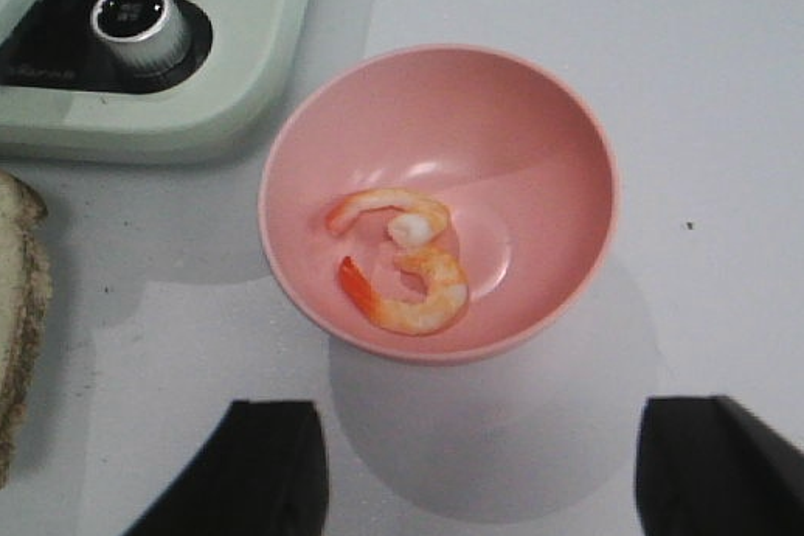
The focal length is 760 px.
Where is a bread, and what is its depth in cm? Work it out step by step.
Position in the image: (11, 281)
Endpoints: (11, 176), (11, 455)
Span in pixels = 455 − 176 = 279 px
Real span ≈ 11.4 cm
Distance = focal length × real span / span in pixels = 760 × 11.4 / 279 = 31.1 cm
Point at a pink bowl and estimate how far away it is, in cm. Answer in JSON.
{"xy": [471, 126], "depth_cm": 33.6}
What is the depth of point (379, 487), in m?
0.298
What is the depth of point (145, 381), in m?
0.322
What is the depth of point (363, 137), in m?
0.329
